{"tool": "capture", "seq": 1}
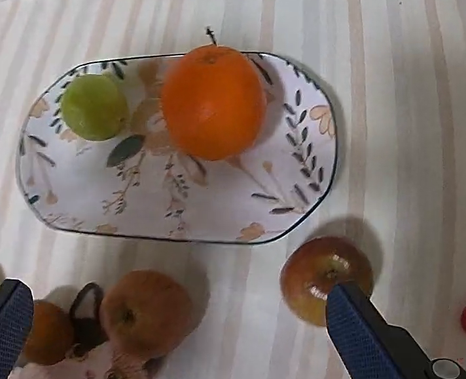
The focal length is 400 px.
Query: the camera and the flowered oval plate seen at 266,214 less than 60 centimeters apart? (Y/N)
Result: Y.
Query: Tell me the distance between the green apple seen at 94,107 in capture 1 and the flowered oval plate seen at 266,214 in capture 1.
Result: 15.7 centimeters.
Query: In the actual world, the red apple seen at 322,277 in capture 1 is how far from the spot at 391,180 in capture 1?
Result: 11.1 centimeters.
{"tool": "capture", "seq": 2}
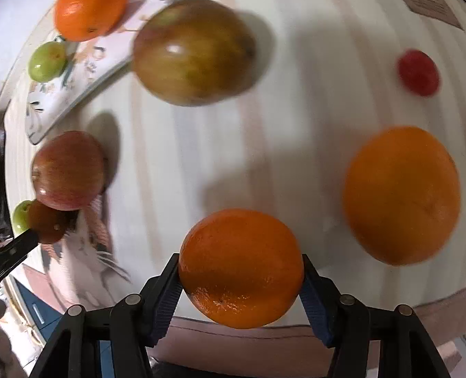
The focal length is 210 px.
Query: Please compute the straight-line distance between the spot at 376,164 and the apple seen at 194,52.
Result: 8.7 centimeters.
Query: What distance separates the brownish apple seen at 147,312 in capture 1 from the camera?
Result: 25.3 centimeters.
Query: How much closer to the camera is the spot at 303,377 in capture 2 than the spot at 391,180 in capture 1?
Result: 18.7 centimeters.
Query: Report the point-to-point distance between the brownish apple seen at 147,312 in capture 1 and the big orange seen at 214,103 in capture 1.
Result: 14.5 centimeters.
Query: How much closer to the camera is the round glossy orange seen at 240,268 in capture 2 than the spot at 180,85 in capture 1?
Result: 18.8 centimeters.
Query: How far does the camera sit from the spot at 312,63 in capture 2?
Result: 10.5 centimeters.
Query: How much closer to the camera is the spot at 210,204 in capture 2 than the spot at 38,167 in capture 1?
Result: 20.3 centimeters.
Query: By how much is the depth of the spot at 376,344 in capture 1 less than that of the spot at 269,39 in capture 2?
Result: 2.6 centimeters.
